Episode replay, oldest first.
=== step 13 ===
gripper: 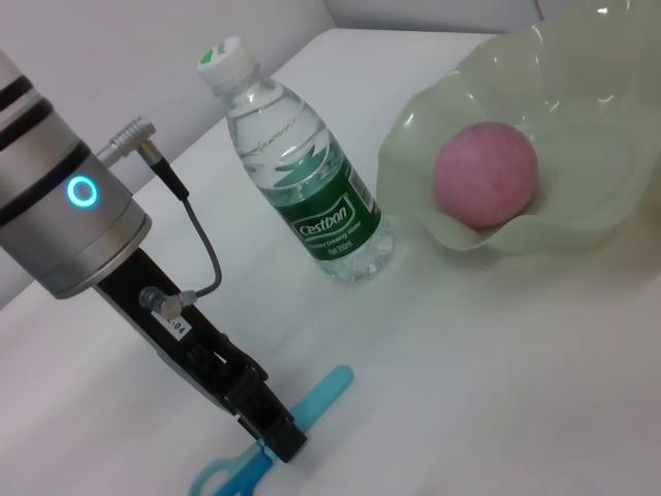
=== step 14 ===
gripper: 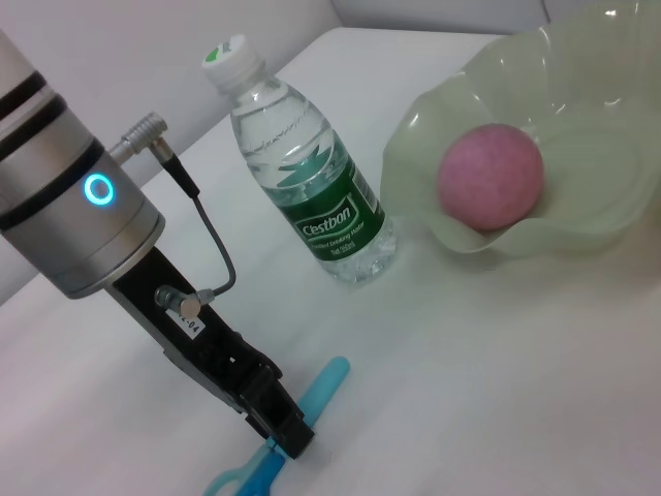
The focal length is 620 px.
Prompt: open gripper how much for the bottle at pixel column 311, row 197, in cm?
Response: 5.7 cm, roughly.

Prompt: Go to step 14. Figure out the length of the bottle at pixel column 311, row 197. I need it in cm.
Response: Approximately 17.9 cm.

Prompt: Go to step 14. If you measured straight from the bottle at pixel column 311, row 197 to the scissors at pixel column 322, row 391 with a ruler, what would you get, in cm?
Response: Roughly 11.8 cm in a straight line.

